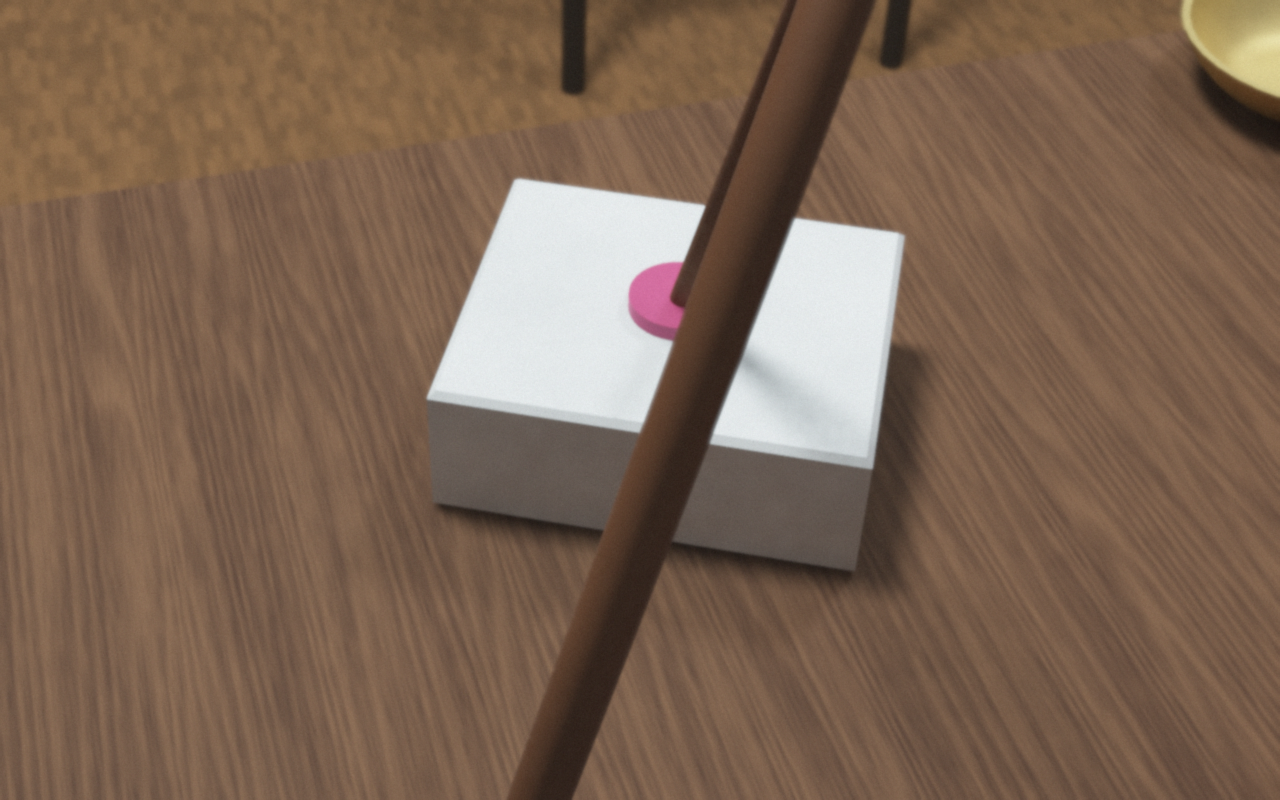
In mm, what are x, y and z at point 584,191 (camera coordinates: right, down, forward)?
(-17, -65, 575)

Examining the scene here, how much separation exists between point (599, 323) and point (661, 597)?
80 mm

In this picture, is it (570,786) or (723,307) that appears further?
(570,786)

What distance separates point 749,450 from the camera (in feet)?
1.63

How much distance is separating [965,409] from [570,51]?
156.3 centimetres

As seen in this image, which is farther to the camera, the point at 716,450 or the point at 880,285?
the point at 880,285

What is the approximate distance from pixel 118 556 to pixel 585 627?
0.33 meters

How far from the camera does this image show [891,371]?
1.923 ft

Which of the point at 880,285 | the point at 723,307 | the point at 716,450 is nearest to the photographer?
the point at 723,307

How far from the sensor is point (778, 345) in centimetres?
52.6

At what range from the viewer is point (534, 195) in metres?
0.57

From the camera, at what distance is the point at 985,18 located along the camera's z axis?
227.1 centimetres

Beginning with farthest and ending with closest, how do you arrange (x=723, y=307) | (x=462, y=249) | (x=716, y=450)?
(x=462, y=249), (x=716, y=450), (x=723, y=307)

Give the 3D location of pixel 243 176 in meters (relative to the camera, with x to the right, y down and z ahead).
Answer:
(-0.139, -0.078, 0.649)

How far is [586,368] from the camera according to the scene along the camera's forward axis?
516mm

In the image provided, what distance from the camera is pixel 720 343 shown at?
0.657 ft

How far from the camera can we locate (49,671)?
0.49m

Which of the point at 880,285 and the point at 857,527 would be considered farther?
the point at 880,285

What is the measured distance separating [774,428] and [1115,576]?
0.362 feet

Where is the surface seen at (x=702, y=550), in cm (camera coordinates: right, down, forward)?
(1.8, 4.3, 52.8)

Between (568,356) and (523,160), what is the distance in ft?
0.53

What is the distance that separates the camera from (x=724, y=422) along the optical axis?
502 mm
